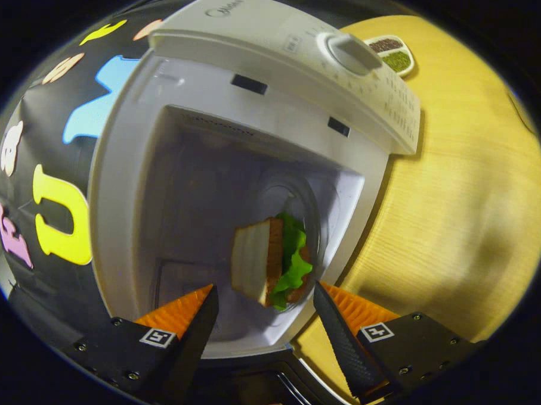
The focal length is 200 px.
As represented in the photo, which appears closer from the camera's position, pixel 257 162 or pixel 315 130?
pixel 315 130

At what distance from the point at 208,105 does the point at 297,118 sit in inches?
2.24

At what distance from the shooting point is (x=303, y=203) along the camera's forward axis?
22.5 cm

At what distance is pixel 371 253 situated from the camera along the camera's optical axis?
0.618 ft

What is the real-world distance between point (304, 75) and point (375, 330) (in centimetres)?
15.3

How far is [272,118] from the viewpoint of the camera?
10.6 cm

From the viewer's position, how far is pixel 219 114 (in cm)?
9.3

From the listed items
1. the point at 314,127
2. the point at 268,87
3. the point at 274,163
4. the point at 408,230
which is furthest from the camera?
the point at 274,163

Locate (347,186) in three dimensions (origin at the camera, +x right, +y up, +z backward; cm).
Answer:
(7.5, 1.8, -17.5)

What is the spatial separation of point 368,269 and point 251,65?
9.27 inches

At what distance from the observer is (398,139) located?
4.91 inches

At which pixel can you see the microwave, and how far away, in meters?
(260, 79), 0.091 meters

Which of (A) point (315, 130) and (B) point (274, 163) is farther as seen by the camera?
(B) point (274, 163)

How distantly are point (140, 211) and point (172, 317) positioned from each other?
76 millimetres

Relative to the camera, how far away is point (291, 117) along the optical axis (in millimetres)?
111

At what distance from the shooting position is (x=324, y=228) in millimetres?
195

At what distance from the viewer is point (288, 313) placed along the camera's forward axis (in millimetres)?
201

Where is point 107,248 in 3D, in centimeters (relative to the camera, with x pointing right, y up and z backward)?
(-10.1, -3.1, -8.2)
